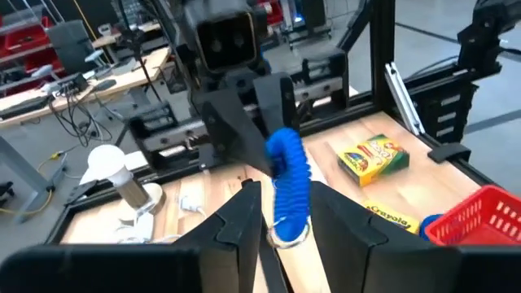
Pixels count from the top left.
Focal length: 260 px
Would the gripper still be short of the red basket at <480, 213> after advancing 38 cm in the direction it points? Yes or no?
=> no
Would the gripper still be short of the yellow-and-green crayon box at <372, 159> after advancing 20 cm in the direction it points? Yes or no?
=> yes
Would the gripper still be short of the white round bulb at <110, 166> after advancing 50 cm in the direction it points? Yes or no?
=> no
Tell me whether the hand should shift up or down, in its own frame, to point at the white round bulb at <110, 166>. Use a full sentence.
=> To aim directly at the white round bulb at <110, 166>, the end effector must shift, in its own frame, down.
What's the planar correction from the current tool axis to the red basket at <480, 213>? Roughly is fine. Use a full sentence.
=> The alignment correction needed for the red basket at <480, 213> in the gripper's own frame is 0.26 m to the right and 0.13 m down.
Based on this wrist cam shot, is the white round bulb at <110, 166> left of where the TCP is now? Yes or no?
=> yes
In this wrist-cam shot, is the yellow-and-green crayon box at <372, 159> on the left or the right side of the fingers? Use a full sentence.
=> For alignment with the yellow-and-green crayon box at <372, 159>, the direction of travel is right.
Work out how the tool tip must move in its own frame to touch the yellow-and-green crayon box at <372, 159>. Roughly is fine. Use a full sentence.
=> In gripper coordinates, the offset from the fingertips to the yellow-and-green crayon box at <372, 159> is 0.17 m to the right, 0.11 m down and 0.31 m forward.
